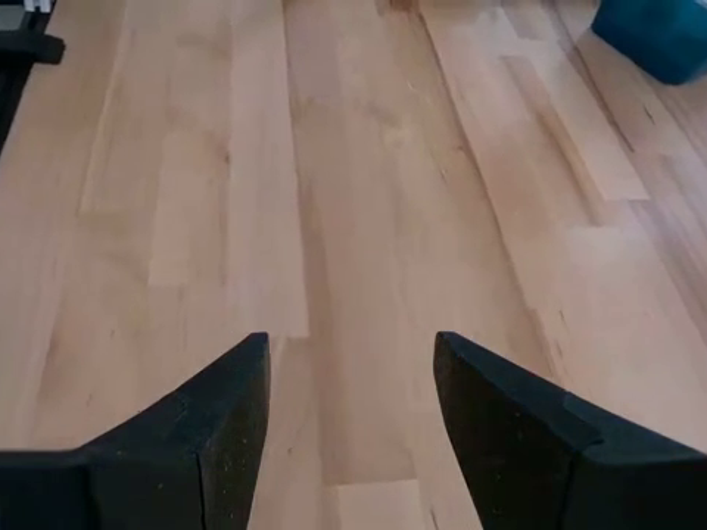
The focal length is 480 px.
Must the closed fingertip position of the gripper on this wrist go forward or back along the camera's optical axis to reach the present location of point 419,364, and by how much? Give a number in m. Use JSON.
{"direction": "forward", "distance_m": 0.161}

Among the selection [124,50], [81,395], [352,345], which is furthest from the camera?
[124,50]

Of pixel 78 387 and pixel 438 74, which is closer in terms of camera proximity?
pixel 78 387

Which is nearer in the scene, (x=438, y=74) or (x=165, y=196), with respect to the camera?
(x=165, y=196)

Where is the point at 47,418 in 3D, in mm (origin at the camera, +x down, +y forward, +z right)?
(74, 216, -147)

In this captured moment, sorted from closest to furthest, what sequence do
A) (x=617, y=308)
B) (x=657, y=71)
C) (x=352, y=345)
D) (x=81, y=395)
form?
(x=81, y=395) → (x=352, y=345) → (x=617, y=308) → (x=657, y=71)

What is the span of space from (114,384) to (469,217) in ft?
0.807

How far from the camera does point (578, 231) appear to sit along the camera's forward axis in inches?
13.84

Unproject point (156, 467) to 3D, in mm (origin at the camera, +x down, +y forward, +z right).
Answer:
(19, 43, -18)

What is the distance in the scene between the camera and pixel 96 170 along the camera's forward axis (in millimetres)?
300

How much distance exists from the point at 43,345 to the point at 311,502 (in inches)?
6.20

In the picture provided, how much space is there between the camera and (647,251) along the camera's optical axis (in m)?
0.354

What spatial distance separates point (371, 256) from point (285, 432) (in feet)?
0.397

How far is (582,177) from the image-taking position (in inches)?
15.16

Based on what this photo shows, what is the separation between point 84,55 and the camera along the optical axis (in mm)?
358

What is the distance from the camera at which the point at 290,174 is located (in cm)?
33.0

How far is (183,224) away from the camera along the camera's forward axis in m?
0.291

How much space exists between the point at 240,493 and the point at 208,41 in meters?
0.404

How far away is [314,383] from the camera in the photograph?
253mm

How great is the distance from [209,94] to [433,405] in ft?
0.900

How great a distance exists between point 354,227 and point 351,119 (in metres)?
0.104

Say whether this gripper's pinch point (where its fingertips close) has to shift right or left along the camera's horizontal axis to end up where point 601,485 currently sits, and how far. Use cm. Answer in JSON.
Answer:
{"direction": "right", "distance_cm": 2.8}

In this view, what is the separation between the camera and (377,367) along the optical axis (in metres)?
0.265

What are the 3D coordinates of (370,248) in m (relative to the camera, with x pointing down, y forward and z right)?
(-0.011, 0.309, 0.010)

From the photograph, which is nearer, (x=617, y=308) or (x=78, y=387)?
(x=78, y=387)

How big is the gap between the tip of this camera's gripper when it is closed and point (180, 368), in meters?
0.165

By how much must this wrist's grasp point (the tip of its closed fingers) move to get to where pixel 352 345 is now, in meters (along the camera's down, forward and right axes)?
(0.026, 0.160, -0.002)
